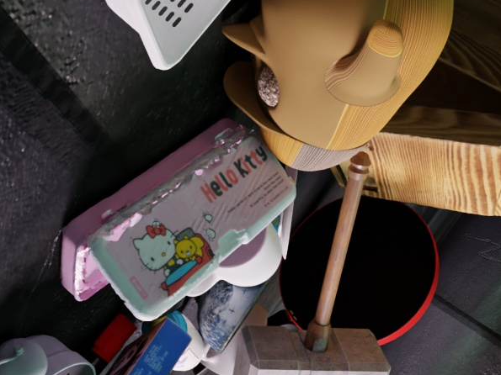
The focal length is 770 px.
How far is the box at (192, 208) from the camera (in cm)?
59.7
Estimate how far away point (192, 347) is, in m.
0.760
